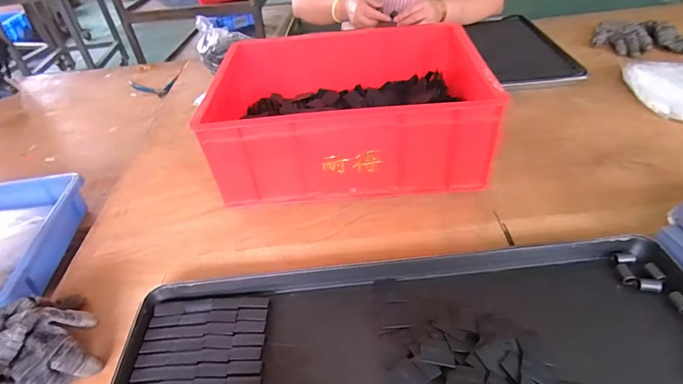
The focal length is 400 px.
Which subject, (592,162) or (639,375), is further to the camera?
(592,162)

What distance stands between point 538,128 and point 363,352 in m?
0.487

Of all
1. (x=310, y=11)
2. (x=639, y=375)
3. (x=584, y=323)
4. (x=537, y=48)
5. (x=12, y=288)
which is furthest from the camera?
(x=310, y=11)

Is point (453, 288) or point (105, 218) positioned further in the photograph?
point (105, 218)

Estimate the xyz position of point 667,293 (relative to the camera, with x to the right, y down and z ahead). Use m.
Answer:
(0.345, 0.107, 0.425)

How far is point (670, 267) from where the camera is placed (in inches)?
17.22

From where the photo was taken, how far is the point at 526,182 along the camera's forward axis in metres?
0.599

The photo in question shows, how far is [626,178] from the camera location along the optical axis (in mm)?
570

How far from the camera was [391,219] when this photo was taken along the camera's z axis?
1.804 feet

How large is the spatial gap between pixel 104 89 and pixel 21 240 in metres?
0.621

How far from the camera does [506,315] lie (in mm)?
430

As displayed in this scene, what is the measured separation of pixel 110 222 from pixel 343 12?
0.732m

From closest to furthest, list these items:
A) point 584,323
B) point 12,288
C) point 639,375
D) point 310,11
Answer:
1. point 639,375
2. point 584,323
3. point 12,288
4. point 310,11

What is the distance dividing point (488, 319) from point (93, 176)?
690 millimetres

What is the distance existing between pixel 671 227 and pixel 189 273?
1.889 ft

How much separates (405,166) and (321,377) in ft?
0.954

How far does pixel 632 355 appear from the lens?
0.387m

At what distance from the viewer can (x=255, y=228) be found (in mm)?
572

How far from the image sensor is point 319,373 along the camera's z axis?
39.3 cm

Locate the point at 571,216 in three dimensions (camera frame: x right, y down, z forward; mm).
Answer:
(308, 32, 538)

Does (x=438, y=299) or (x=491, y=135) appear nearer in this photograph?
(x=438, y=299)

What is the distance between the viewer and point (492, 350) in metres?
0.385

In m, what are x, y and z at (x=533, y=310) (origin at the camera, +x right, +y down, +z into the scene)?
(0.208, 0.129, 0.435)
